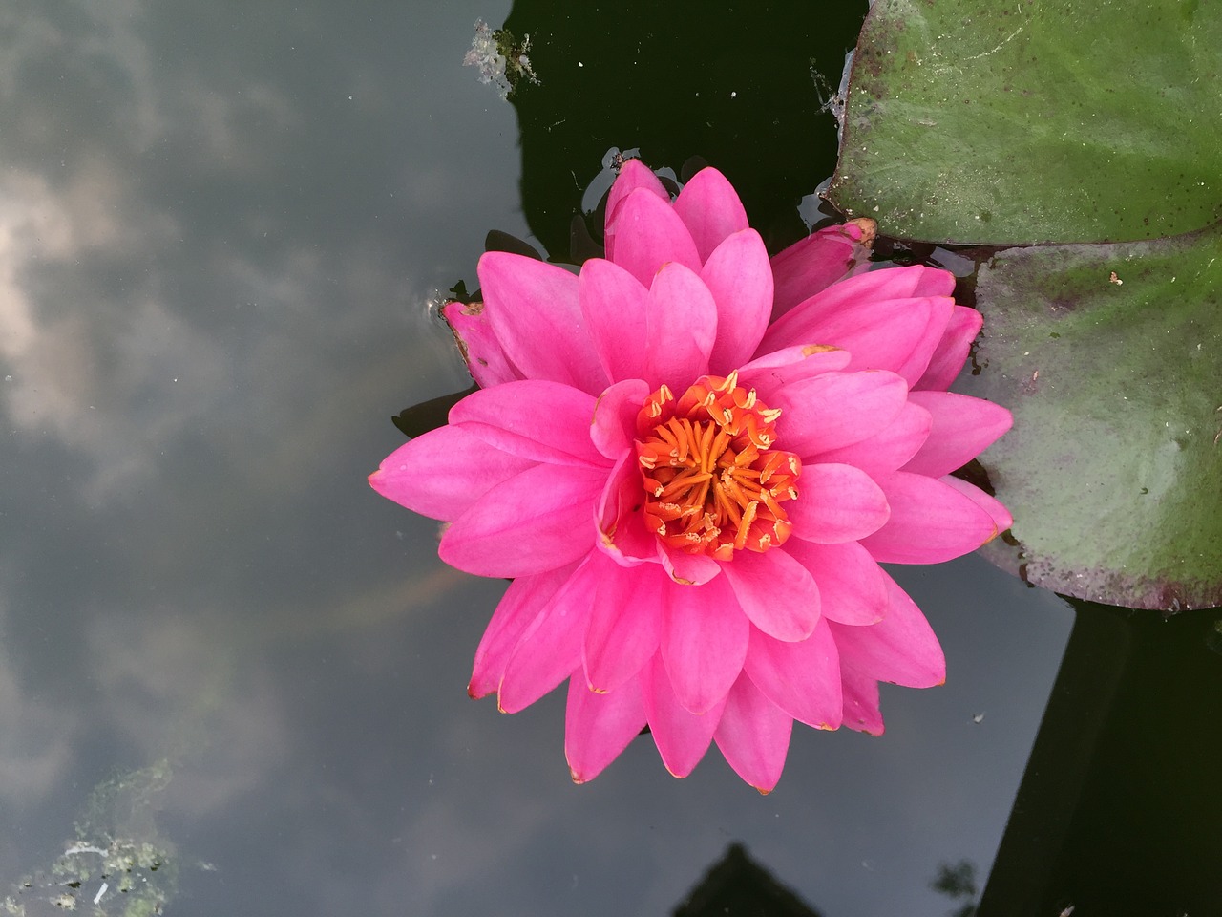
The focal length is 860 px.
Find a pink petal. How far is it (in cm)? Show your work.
Location: (871, 330)
Edge pixels: (770, 328), (941, 332)
Span in the image = √((941 − 770)² + (332 − 328)²) = 171 px
Physical span ≈ 3.4 cm
Distance = focal length × physical span / span in the image = 860 × 3.4 / 171 = 17.1 cm
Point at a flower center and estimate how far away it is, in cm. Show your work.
Location: (715, 468)
Edge pixels: (684, 393), (749, 549)
Span in the image = √((749 − 684)² + (549 − 393)²) = 169 px
Physical span ≈ 3.5 cm
Distance = focal length × physical span / span in the image = 860 × 3.5 / 169 = 17.8 cm
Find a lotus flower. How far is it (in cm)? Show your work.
Location: (703, 479)
Edge pixels: (580, 781), (815, 234)
Span in the image = √((815 − 580)² + (781 − 234)²) = 595 px
Physical span ≈ 12.0 cm
Distance = focal length × physical span / span in the image = 860 × 12.0 / 595 = 17.3 cm
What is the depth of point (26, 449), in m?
0.227
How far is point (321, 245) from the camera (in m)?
0.228
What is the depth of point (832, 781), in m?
0.250
